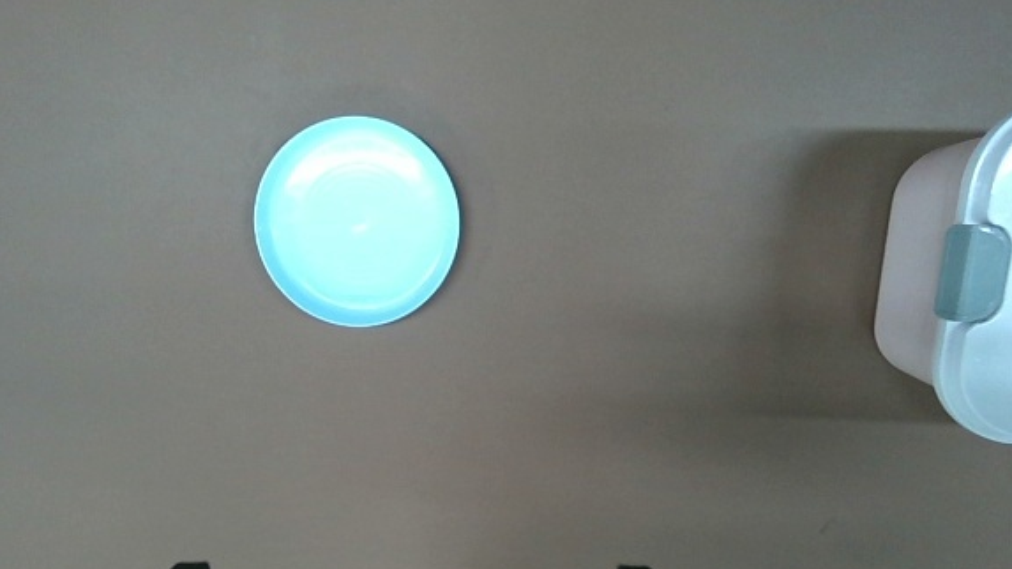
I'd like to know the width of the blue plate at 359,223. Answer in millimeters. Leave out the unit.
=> 186
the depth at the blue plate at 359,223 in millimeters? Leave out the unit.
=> 618
